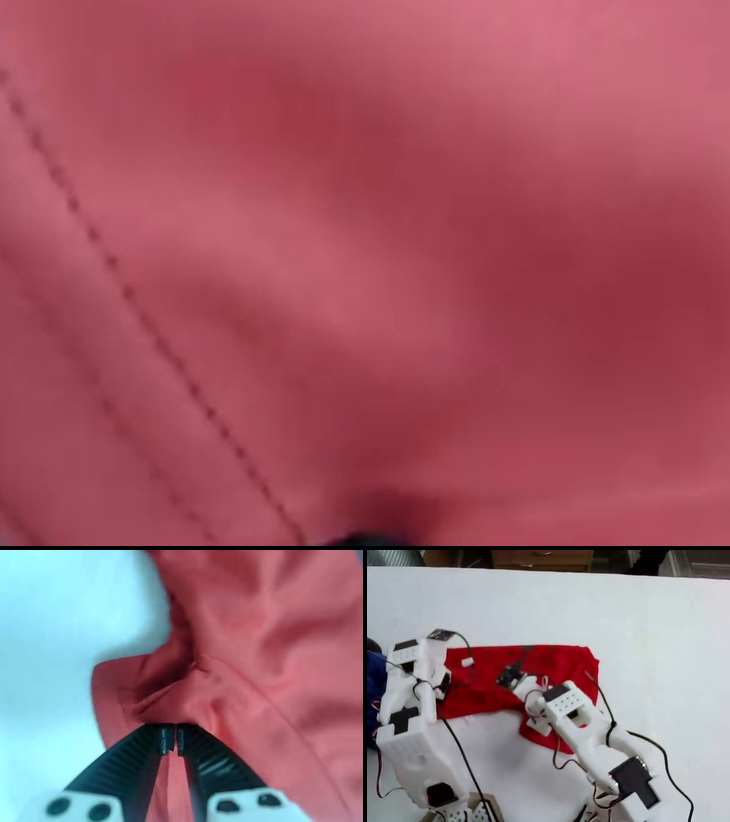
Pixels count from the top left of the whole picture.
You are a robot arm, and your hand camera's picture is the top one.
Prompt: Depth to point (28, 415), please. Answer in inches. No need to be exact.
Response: 5

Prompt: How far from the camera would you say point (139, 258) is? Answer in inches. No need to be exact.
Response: 5

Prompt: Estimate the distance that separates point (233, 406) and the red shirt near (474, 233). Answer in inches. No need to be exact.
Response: 1

